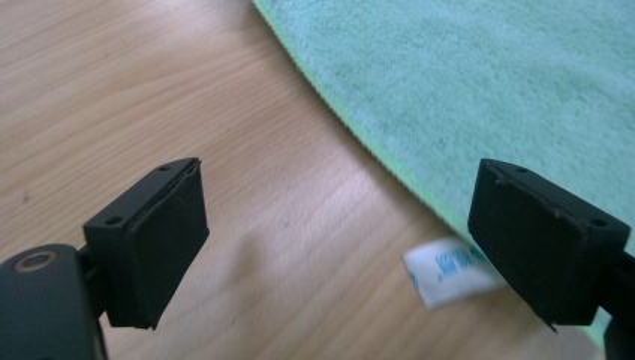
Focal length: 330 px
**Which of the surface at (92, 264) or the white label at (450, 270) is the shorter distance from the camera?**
The surface at (92, 264) is closest.

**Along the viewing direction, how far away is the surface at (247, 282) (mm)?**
It's roughly 121 mm from the lens.

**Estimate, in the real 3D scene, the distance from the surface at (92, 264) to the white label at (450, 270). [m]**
Estimated: 0.112 m.

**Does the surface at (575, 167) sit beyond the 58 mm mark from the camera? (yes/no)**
yes

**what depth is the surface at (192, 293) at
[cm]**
That's 12.0 cm.

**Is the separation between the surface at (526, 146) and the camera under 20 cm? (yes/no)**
yes

